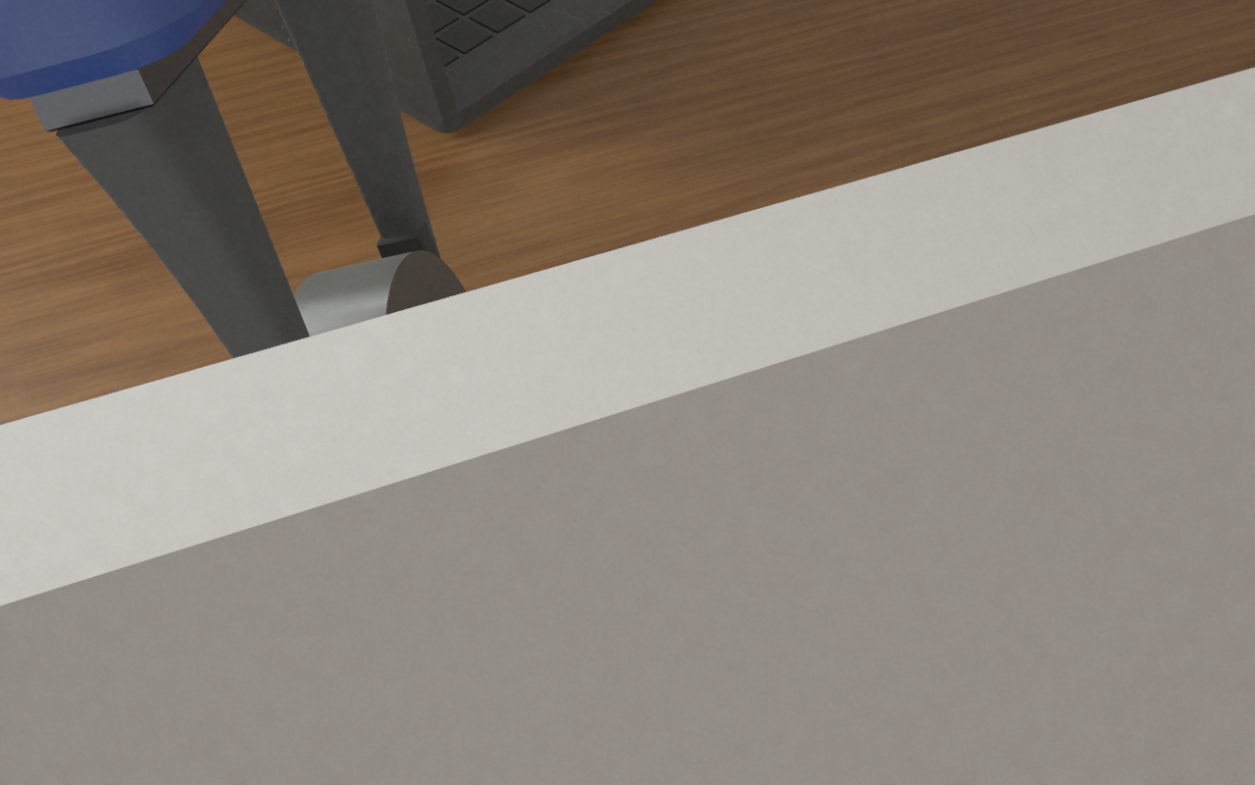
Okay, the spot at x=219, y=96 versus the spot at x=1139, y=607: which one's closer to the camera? The spot at x=1139, y=607
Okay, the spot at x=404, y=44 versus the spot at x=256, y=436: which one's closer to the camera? The spot at x=256, y=436
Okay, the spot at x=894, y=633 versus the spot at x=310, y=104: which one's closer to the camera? The spot at x=894, y=633
